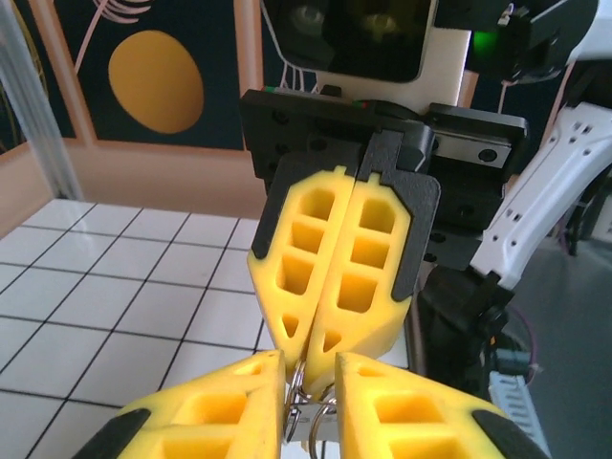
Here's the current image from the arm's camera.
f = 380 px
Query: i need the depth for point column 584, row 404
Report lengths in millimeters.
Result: ~445 millimeters.
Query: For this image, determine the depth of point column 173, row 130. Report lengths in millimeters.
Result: ~730 millimeters.
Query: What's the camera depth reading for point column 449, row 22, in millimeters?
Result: ~96 millimeters.
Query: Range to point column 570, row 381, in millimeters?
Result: ~468 millimeters.
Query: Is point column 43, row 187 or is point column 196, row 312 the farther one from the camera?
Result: Point column 43, row 187.
